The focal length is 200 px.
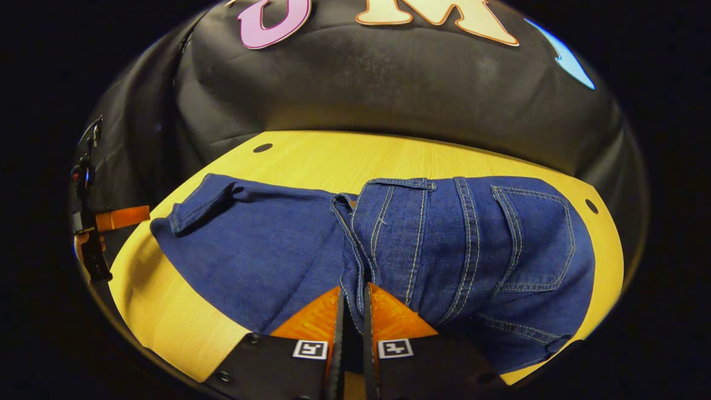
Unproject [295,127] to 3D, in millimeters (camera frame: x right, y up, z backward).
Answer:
(-178, 246, -524)

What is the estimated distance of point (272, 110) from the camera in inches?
18.81

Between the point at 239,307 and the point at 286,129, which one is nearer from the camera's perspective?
the point at 239,307

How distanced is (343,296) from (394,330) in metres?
0.048

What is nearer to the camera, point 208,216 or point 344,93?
point 208,216

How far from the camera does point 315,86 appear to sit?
401 mm

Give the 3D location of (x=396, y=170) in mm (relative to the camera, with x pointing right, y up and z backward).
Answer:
(69, 57, -318)

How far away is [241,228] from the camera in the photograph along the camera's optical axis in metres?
0.215

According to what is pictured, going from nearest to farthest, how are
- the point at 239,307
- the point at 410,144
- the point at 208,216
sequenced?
the point at 239,307 < the point at 208,216 < the point at 410,144

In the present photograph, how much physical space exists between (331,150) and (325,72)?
233 mm

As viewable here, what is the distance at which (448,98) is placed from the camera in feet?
1.097

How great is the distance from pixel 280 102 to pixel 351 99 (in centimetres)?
20.8

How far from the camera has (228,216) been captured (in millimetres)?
230

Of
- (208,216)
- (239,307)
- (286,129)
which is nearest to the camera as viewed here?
(239,307)

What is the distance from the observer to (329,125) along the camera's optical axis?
493mm

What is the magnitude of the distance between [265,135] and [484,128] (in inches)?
23.97

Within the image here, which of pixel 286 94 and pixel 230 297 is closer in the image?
pixel 230 297

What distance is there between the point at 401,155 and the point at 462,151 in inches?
6.21

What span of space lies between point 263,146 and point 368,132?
280mm

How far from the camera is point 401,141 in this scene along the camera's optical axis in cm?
42.7

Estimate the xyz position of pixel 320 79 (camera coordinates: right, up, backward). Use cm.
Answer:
(-8.7, 33.5, -38.3)

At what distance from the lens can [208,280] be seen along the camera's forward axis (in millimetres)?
146

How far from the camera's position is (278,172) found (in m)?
0.332
